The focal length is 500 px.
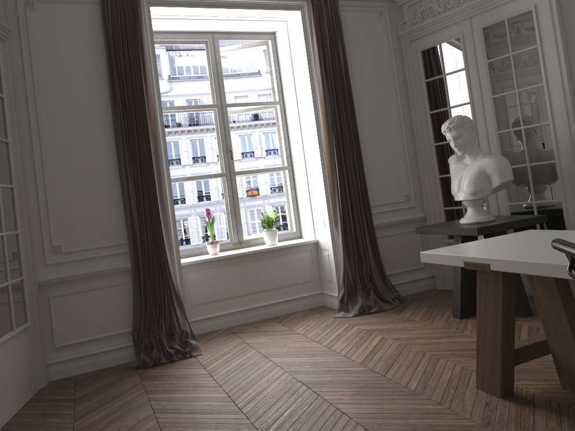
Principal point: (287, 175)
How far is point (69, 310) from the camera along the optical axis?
3.94m

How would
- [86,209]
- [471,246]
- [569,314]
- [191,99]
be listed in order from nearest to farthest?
[569,314] → [471,246] → [86,209] → [191,99]

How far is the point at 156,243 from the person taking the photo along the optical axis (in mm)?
4126

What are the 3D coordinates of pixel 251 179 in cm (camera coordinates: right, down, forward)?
(-60, 7, 827)

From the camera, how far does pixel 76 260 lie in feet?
13.1

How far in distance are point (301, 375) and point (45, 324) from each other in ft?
6.82

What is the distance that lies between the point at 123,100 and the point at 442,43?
123 inches

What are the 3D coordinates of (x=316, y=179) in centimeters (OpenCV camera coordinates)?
(29, 5, 505)

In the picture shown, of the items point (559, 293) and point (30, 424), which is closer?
point (559, 293)

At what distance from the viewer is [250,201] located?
8247mm

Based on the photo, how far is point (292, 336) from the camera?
13.6 ft

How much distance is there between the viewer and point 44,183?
3.96 m

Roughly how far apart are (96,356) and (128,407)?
1016 millimetres

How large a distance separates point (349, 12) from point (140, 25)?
7.14 ft

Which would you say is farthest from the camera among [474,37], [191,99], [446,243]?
[191,99]

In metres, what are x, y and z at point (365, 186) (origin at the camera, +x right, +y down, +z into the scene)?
(0.77, 0.11, 4.93)

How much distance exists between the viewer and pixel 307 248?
16.9 feet

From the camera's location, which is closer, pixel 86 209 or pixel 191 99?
pixel 86 209

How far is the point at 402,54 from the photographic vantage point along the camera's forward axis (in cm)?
542

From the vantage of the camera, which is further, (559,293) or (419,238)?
(419,238)

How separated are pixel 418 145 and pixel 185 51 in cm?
453

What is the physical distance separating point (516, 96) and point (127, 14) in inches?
137

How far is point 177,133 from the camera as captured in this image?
797cm
